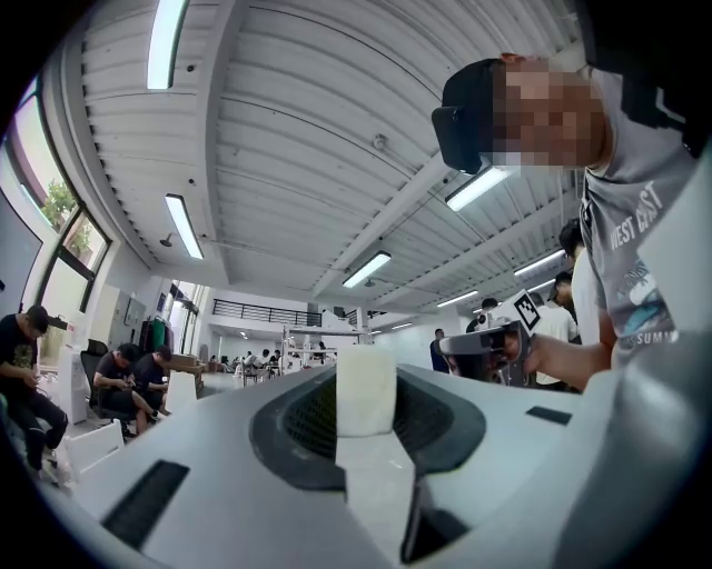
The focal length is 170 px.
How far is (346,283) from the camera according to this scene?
2996mm

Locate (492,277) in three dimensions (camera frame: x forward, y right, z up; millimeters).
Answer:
(3905, 3592, 132)

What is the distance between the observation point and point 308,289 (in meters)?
4.077

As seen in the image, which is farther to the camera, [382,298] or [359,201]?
[382,298]

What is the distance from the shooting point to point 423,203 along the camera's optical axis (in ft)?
6.195

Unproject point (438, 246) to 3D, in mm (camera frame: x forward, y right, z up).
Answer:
(2679, 1339, 611)

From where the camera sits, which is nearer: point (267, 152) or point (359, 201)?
point (267, 152)

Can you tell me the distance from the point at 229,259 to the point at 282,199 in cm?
185.2

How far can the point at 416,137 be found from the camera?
119.9 cm

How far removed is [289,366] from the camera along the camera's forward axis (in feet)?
9.906

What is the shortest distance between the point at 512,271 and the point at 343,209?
4.535 meters

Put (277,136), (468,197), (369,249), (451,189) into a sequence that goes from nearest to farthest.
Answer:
(277,136) < (468,197) < (451,189) < (369,249)

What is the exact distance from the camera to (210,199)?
1357 millimetres

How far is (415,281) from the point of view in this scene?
3.777 meters

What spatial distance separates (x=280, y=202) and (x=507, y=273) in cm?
518.8

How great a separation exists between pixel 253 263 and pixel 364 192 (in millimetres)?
2420

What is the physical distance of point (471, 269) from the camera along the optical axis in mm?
3459
